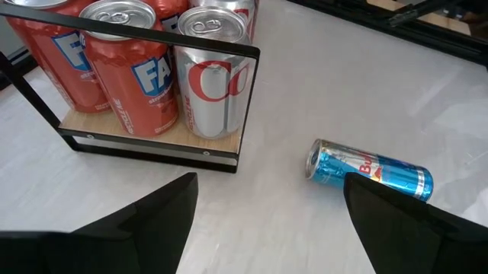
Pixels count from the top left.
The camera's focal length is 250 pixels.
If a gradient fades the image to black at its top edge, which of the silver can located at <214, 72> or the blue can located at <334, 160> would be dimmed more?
The silver can.
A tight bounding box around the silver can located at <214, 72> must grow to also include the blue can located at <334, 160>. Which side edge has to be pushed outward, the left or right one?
Right.
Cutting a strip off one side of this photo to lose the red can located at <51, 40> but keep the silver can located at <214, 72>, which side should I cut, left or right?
Left.
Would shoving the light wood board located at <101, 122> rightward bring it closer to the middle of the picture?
Yes.
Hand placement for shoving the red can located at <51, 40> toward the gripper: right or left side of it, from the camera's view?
Left.
